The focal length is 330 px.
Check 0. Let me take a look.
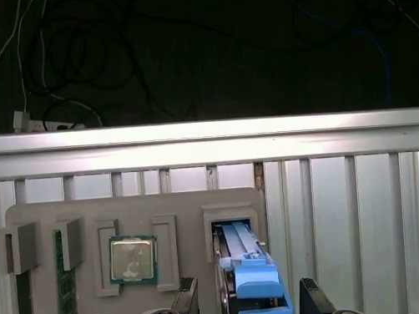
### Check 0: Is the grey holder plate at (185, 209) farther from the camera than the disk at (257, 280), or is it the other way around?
the grey holder plate

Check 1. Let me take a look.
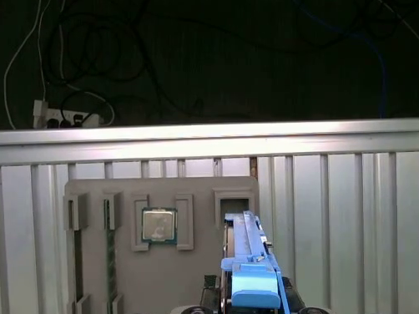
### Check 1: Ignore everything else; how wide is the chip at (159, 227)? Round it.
4cm

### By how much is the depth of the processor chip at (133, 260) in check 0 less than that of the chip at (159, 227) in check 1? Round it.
9cm

